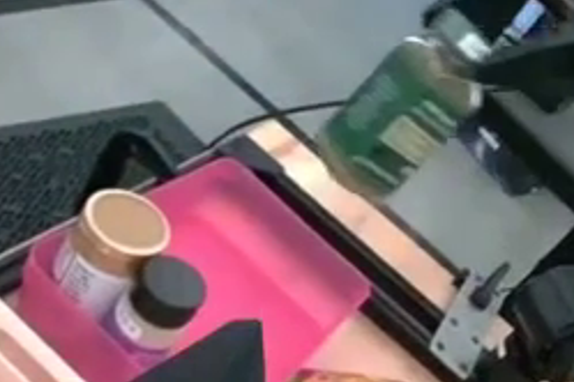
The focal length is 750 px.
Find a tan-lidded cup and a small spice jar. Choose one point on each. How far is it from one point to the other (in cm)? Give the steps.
Tan-lidded cup: pixel (121, 228), depth ≈ 48.6 cm
Small spice jar: pixel (160, 302), depth ≈ 46.2 cm
Offset in the image plane ≈ 5.6 cm
Depth offset = 48.6 - 46.2 = 2.4 cm
Distance = √(offset in the image plane² + depth offset²) = √(5.6² + 2.4²) = 6.1 cm
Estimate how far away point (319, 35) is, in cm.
342.5
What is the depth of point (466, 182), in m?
3.266
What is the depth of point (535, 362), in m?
0.740
